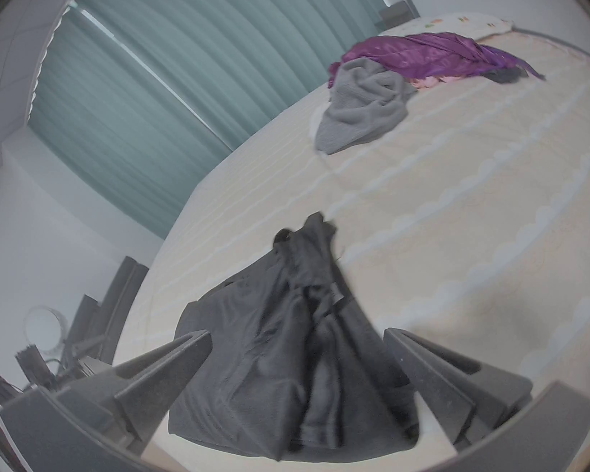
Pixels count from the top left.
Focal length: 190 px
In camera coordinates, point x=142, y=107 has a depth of 1.114 m.
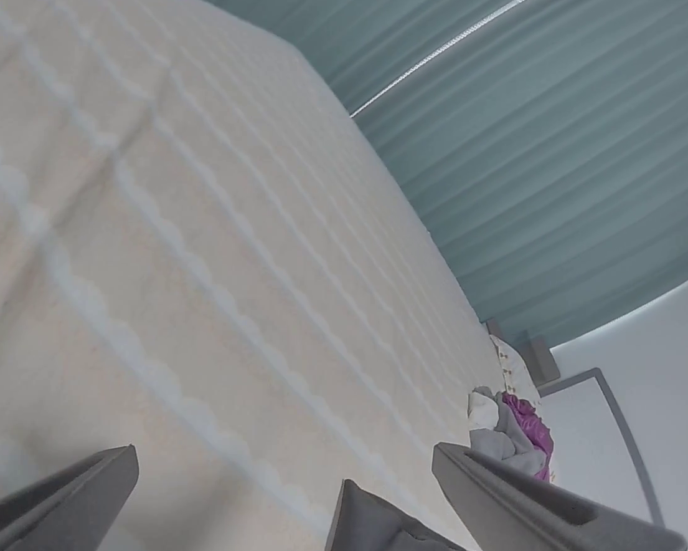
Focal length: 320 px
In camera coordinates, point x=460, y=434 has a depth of 0.502 m.
